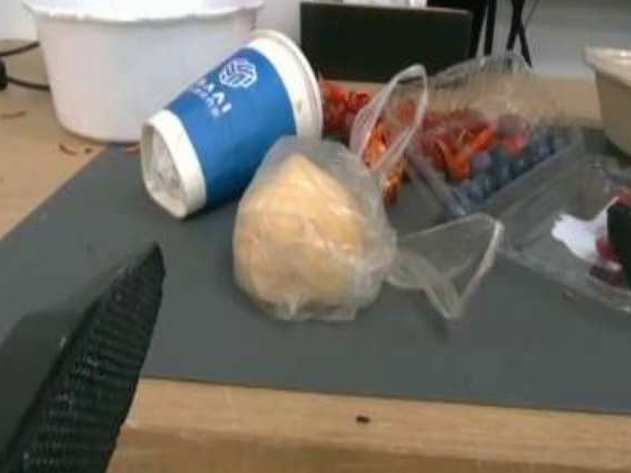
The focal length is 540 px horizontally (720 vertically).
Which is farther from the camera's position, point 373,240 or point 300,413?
point 373,240

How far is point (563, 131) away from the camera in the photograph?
0.49 m

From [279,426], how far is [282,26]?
2.044 ft

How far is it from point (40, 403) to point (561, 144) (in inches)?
18.81

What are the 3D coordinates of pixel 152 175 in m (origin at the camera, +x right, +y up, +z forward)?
(-0.118, 0.034, 0.393)

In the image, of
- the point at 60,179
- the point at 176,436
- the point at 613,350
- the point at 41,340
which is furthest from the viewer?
the point at 60,179

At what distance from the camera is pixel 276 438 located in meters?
0.23

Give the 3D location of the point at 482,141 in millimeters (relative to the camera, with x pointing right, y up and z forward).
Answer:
(152, 65, 480)

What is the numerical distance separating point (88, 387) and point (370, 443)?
0.16 m

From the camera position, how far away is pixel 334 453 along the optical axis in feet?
0.75

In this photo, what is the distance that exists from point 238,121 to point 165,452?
197mm

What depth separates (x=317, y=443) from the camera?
0.747ft

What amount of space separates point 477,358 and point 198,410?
136mm

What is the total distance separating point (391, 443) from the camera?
22.8cm

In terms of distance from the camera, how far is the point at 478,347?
278mm

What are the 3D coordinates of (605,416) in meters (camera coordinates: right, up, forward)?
(0.132, -0.061, 0.241)

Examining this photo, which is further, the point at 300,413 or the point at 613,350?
the point at 613,350

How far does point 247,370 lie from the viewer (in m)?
0.26

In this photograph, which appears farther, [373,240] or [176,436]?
[373,240]

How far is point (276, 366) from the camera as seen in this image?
0.26 metres

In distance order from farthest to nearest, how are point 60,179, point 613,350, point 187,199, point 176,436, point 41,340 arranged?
point 60,179
point 187,199
point 613,350
point 176,436
point 41,340

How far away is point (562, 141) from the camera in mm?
478

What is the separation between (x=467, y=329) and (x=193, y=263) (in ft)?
0.55
